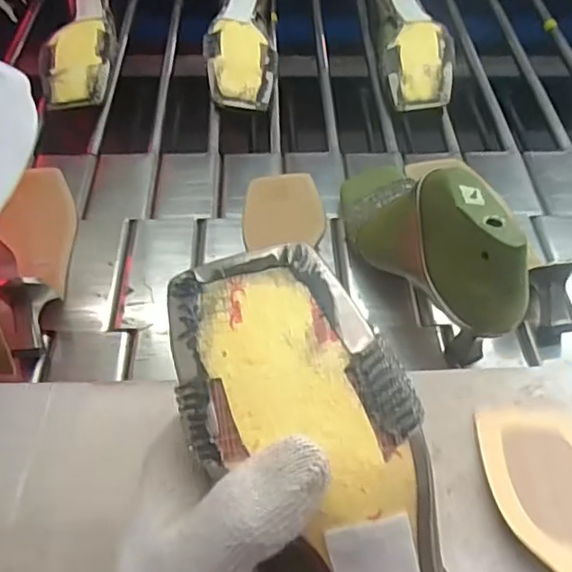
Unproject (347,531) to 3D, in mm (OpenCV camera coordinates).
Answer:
(21, 85, 209)

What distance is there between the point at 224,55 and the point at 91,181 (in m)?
0.212

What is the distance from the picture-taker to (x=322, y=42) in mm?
779

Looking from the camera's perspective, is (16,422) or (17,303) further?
(17,303)

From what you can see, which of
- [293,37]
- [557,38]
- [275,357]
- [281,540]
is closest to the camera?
[281,540]

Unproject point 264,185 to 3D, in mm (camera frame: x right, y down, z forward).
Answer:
(-21, -97, 580)

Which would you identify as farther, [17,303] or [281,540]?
[17,303]

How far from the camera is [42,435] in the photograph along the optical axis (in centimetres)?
37.0

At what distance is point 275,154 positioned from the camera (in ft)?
2.064

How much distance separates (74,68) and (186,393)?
0.546 m

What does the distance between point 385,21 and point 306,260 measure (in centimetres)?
61.1

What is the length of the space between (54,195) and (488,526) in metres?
0.464

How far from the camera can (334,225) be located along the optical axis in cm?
57.4

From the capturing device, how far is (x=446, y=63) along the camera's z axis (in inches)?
27.10

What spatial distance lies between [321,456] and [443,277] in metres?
0.263

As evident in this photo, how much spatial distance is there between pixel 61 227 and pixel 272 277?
375 mm

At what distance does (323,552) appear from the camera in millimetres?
213

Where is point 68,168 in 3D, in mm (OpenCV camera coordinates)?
(-221, -119, 610)

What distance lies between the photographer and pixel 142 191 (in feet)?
1.951

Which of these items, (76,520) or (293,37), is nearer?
(76,520)

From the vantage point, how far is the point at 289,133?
3.263 ft

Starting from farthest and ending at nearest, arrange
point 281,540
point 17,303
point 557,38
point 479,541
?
point 557,38 > point 17,303 > point 479,541 > point 281,540

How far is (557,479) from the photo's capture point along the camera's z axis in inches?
14.00
